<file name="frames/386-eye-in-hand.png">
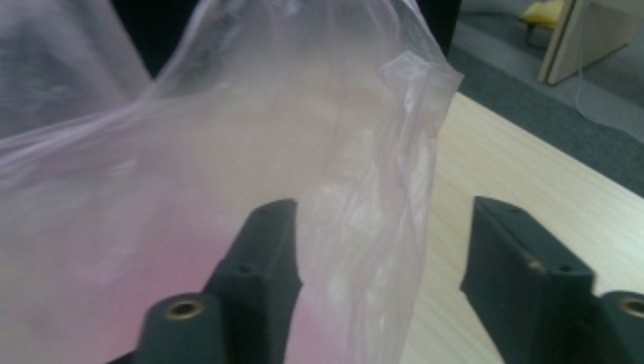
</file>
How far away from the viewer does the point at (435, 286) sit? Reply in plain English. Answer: The point at (435, 286) sits about 12.6 in away.
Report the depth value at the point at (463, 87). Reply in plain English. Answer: Its depth is about 61.6 in.
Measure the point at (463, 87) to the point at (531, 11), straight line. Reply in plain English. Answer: 25.0 in or so.
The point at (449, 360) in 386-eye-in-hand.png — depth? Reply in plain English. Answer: Roughly 11.0 in from the viewpoint.
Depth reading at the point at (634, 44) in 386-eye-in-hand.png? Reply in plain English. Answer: I'd say 68.6 in.
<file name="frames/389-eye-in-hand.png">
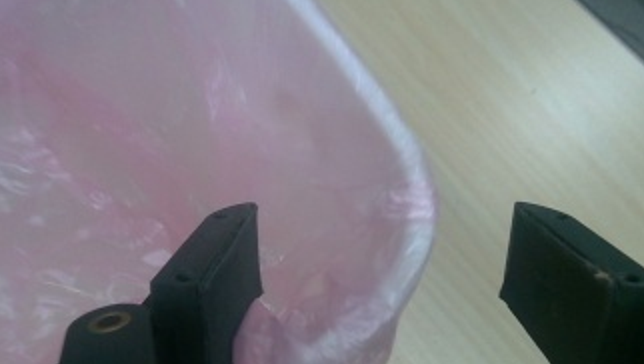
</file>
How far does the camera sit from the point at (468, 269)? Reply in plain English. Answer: Roughly 10.1 in from the viewpoint.
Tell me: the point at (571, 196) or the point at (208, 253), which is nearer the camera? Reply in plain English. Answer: the point at (208, 253)
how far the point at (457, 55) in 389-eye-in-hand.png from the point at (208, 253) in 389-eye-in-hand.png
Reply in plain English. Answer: The distance is about 11.7 in.
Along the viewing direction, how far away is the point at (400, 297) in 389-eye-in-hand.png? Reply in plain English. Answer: About 3.4 in.
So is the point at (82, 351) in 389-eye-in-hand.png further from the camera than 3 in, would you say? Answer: No.
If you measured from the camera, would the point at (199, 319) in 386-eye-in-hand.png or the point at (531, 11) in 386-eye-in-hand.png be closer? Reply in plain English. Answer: That would be the point at (199, 319) in 386-eye-in-hand.png.
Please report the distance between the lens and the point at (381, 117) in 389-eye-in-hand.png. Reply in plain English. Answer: I'd estimate 4.0 in.
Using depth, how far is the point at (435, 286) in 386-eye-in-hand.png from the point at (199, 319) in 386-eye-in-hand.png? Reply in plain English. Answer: Just about 11.1 in.
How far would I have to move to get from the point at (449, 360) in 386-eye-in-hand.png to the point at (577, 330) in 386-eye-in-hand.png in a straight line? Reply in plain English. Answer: They're about 9.4 in apart.
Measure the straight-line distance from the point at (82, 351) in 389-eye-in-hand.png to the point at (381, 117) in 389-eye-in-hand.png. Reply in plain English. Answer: Straight line: 2.9 in.
